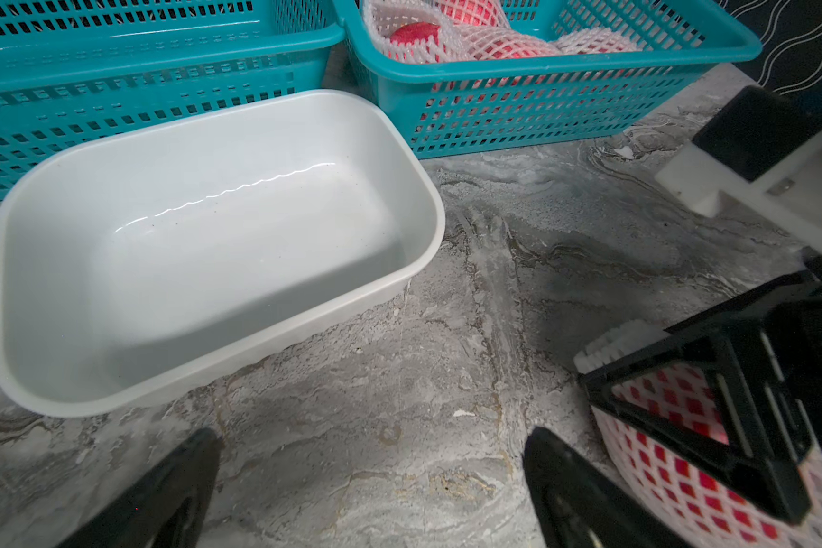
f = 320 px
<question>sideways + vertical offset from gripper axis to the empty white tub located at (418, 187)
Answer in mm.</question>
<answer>In the gripper frame, pointing the fingers straight at the empty white tub located at (418, 187) calls for a shift of 31mm right and 35mm up.</answer>
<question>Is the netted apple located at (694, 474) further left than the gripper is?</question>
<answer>No</answer>
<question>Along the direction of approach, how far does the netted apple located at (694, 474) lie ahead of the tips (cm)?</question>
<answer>Roughly 3.6cm ahead of the tips.</answer>
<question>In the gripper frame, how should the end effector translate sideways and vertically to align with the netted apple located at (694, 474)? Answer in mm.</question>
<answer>The in-plane displacement from the gripper axis to the netted apple located at (694, 474) amounts to 159mm right and 69mm down.</answer>
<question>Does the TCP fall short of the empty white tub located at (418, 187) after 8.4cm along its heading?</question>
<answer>Yes</answer>
